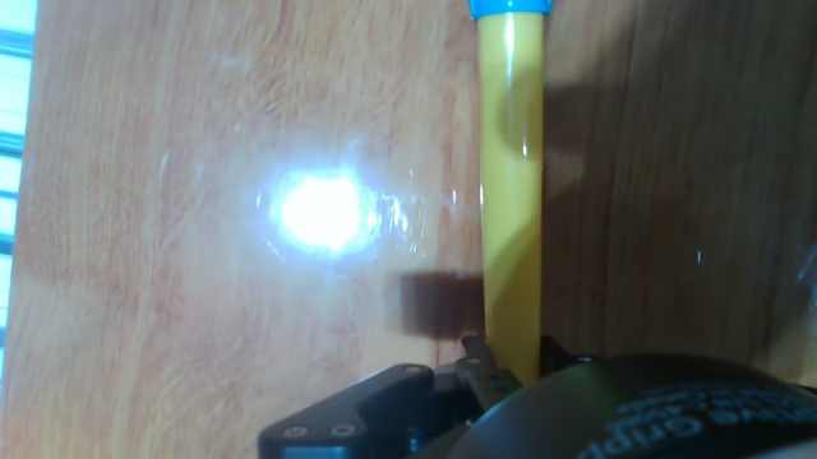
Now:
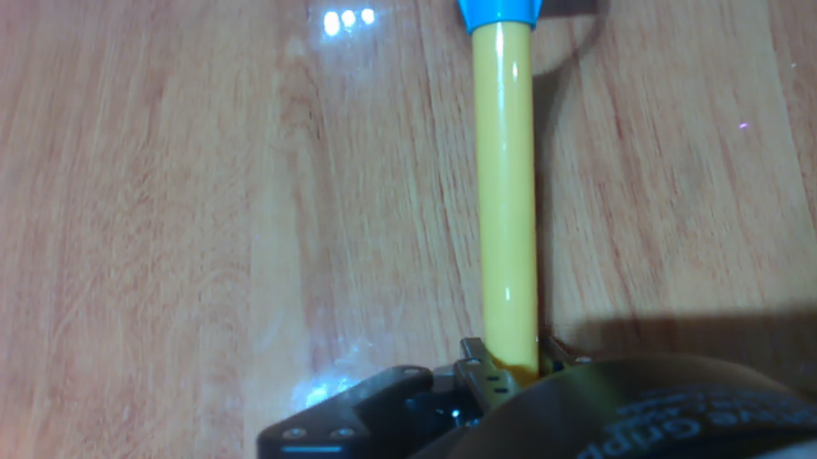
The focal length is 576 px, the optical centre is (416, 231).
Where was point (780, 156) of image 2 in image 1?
out of view
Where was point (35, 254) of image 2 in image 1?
[136, 148]
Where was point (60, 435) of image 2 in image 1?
[166, 351]
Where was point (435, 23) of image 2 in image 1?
out of view
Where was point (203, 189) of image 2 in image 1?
[342, 115]
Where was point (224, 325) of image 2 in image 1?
[348, 278]
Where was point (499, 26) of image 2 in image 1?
moved
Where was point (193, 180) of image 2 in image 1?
[330, 101]
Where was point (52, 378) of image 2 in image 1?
[158, 292]
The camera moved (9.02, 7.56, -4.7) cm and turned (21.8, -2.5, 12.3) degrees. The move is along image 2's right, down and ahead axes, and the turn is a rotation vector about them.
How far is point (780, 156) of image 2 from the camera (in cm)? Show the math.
Same point in image 1: out of view, so can't triangulate
Estimated depth ≈ 28.4 cm
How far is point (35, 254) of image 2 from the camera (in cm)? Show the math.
Same point in image 1: (136, 148)
Lens distortion: small
Corrected for the turn = (136, 148) rotated by (-21.8, 2.5, -12.3) degrees = (169, 429)
Parallax in y = 429 − 254 = 175 px
Pixels from centre = 429 − 231 = 198 px
Depth = (focal length × move down − pixels from centre × move ahead) / parallax = (576 × 7.56 − 198 × (-4.7)) / 175 = (4354.56 − (-930.6)) / 175 = 5285.16 / 175 = 30.2 cm
